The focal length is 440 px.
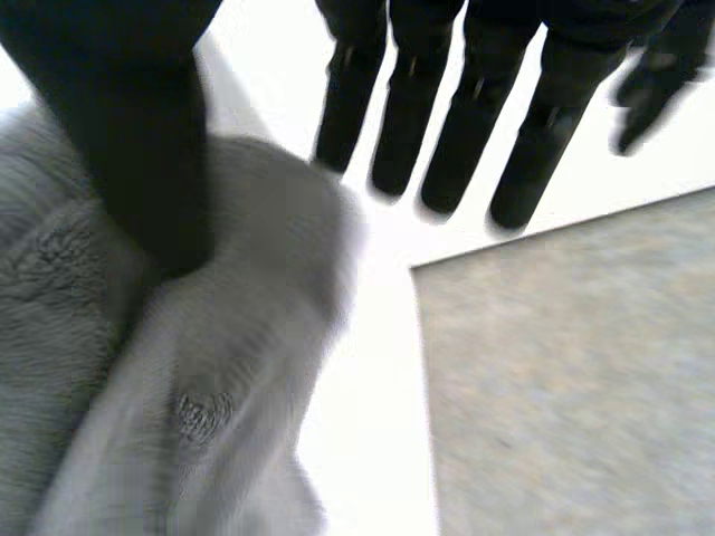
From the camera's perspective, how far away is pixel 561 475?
1.746 feet

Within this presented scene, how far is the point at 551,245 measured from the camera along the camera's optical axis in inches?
30.49

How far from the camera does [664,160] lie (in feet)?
2.295

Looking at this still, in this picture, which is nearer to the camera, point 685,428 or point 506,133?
point 685,428

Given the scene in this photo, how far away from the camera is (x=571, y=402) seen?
58.4 cm

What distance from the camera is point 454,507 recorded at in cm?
55.5

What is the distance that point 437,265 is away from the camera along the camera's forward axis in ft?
2.795

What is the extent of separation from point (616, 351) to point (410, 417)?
0.301m

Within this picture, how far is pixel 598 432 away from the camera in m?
0.547

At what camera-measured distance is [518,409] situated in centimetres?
60.6

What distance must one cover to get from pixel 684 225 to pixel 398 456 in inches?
23.12

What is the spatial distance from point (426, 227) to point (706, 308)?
42.3cm

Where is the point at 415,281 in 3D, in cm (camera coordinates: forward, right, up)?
(84.6, 11.7, -3.4)

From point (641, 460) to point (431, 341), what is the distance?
0.326 metres

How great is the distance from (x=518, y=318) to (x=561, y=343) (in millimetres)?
76

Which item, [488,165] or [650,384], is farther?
[488,165]

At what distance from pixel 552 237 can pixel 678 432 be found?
36.8 cm

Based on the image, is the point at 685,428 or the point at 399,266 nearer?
the point at 685,428

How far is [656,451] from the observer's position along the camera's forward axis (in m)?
0.509

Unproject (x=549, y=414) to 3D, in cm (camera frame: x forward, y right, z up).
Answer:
(58.5, 26.1, -20.1)

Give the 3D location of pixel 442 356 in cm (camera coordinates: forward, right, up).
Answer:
(71.2, 14.4, -14.9)
